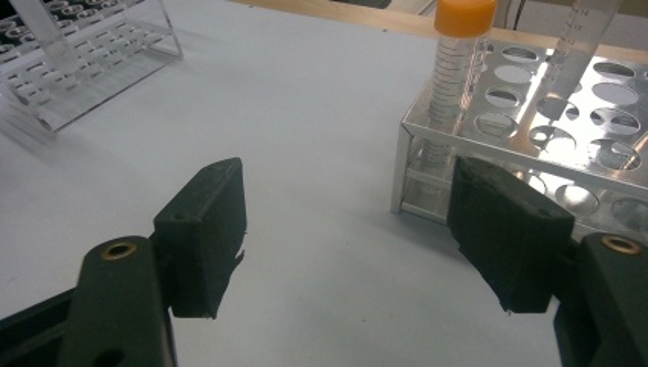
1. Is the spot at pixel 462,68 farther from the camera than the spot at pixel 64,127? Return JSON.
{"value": false}
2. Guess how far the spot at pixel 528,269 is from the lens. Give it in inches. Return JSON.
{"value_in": 2.8}
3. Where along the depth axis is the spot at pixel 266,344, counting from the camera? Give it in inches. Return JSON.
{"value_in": 6.6}
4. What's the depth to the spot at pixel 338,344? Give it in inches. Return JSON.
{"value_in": 6.5}
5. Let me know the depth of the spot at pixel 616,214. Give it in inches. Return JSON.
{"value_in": 5.4}
